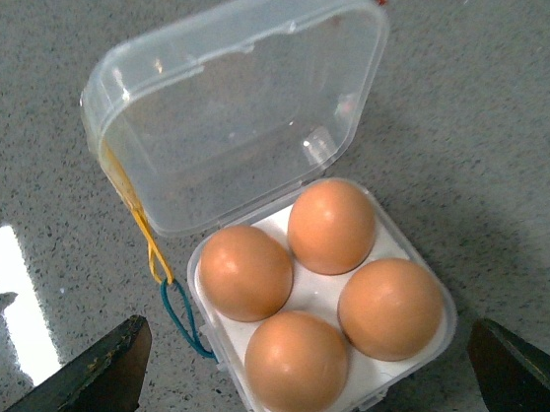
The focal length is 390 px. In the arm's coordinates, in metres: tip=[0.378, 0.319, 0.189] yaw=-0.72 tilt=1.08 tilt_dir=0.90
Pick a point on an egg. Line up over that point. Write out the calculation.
Egg: at (295, 363)
Where the gripper would land: (302, 373)
Offset right in the picture ≈ -0.003 m
Offset up in the picture ≈ 0.003 m
Picture right, in the arm's axes = (cos(yaw), sin(yaw)) = (cos(-0.72), sin(-0.72)) = (0.752, -0.659)
Picture up, in the arm's axes = (-sin(yaw), cos(yaw)) = (0.659, 0.752)
Move = offset right × picture right + offset up × picture up = -0.003 × (0.752, -0.659) + 0.003 × (0.659, 0.752) = (0.000, 0.004) m
Goal = tip + move = (0.378, 0.319) + (0.000, 0.004) = (0.378, 0.323) m
Length of the move = √(0.000² + 0.004²) = 0.004 m
Lined up before moving (within 0.02 m)? 0.004 < 0.02, so yes
